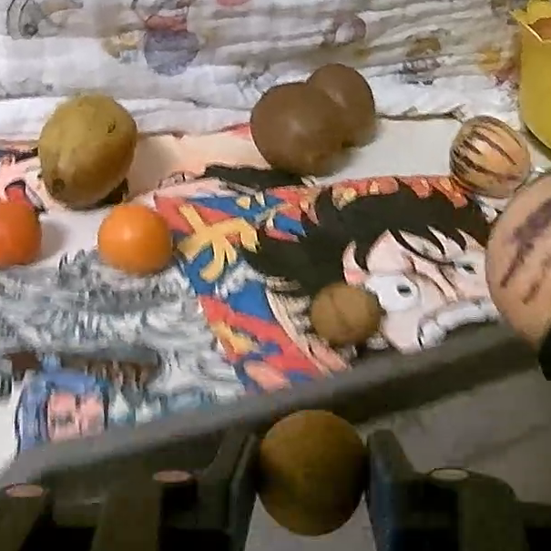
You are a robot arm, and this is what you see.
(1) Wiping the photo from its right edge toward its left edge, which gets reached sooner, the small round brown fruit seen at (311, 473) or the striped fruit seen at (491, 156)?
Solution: The striped fruit.
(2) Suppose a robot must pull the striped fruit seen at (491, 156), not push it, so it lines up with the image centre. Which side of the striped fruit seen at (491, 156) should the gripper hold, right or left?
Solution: Left.
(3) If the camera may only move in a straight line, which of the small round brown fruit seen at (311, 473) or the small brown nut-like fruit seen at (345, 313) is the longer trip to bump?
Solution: The small brown nut-like fruit.
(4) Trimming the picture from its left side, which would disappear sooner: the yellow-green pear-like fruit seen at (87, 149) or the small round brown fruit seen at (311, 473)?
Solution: The yellow-green pear-like fruit.
